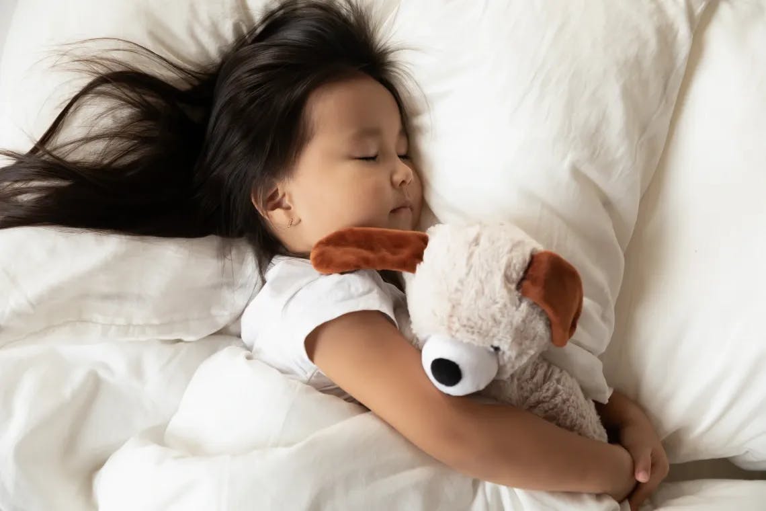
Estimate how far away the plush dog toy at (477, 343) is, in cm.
57.7
